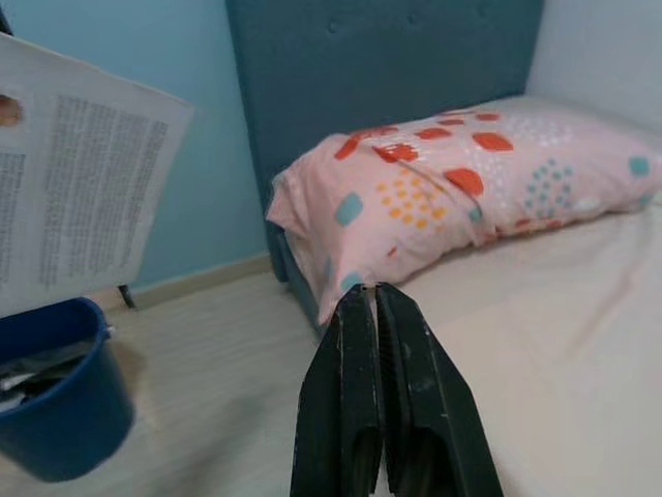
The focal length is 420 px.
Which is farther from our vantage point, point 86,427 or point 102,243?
point 86,427

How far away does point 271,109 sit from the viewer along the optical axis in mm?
1004

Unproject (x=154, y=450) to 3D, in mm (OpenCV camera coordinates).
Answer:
(-398, 465, 935)

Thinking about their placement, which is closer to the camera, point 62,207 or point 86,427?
point 62,207

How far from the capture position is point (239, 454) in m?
0.910

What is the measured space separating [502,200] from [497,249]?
0.330 ft

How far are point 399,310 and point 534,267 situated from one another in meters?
0.653

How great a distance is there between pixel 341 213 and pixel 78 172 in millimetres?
439

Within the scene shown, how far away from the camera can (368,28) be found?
0.985 metres

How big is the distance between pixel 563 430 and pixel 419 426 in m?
0.487

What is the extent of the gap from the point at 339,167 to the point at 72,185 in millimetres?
507

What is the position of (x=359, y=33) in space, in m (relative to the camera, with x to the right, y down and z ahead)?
(0.064, -0.492, 0.984)

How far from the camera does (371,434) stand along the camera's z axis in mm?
67

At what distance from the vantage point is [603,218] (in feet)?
2.443

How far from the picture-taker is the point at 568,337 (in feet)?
1.798

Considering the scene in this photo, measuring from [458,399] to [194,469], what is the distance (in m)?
0.989

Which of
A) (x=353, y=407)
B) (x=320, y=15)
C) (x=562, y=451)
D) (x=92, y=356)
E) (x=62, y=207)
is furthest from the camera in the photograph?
(x=320, y=15)

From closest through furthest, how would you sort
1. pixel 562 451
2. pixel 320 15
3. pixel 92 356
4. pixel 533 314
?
pixel 562 451 < pixel 533 314 < pixel 92 356 < pixel 320 15

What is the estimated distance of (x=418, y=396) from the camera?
70 millimetres

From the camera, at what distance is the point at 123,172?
0.931ft

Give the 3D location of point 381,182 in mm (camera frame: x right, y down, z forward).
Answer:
(77, -95, 660)

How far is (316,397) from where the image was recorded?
72mm

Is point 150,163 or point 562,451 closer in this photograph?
point 150,163
